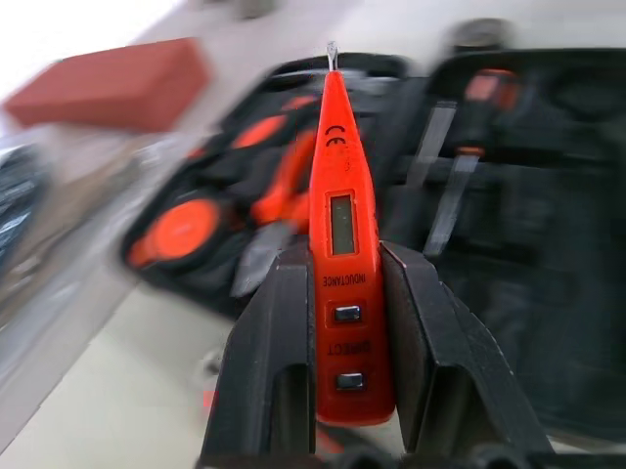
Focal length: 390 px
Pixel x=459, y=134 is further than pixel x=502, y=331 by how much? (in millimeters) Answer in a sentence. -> Pixel x=459, y=134 sits 80 millimetres further back.
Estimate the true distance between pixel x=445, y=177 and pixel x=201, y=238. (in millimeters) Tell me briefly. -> Roughly 145 millimetres in a straight line.
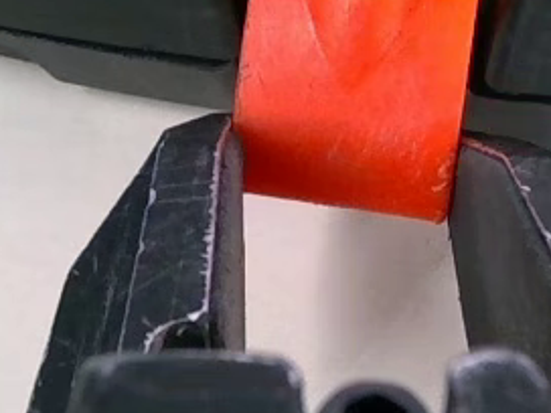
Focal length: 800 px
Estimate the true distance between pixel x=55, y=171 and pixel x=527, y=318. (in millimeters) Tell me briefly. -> Roughly 101 millimetres in a straight line.
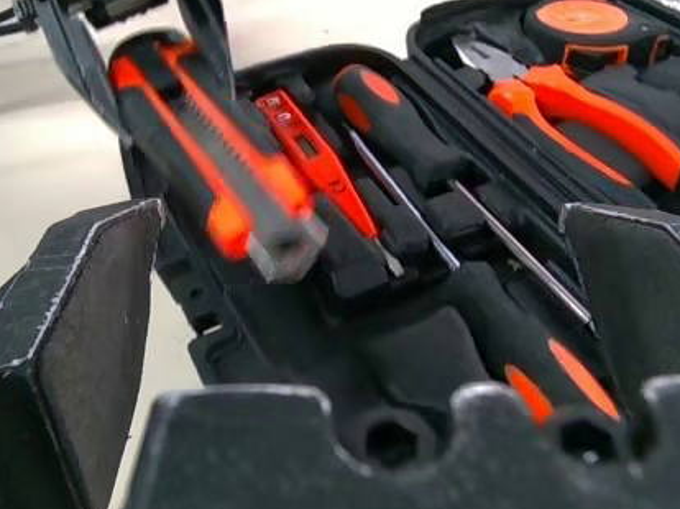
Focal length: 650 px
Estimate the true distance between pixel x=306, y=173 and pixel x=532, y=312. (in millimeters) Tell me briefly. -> Roughly 106 millimetres in a straight line.
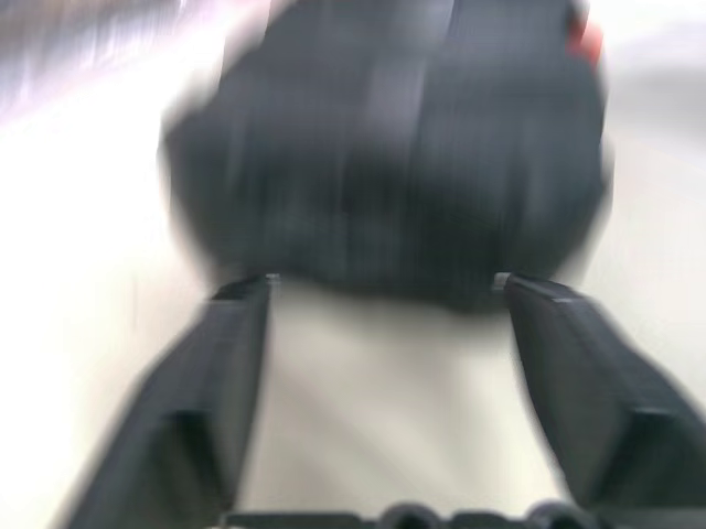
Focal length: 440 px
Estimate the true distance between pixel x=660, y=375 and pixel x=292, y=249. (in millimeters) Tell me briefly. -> Roughly 76 millimetres in a straight line.
